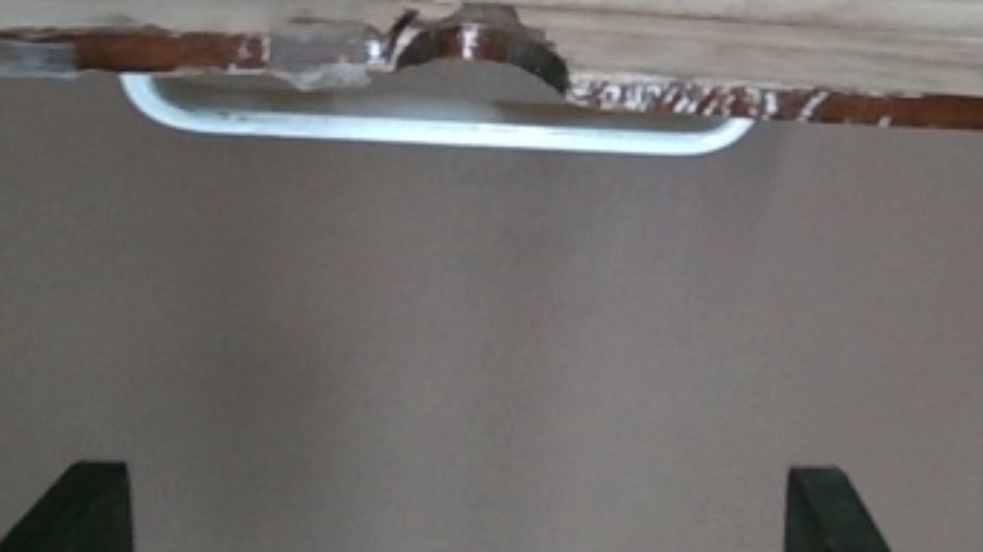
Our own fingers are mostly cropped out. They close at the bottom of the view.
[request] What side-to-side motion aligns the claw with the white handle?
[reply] 3.2 centimetres left
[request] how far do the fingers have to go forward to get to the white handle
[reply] Approx. 12.7 centimetres
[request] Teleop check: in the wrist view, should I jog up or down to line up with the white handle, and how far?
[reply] 5.1 centimetres up
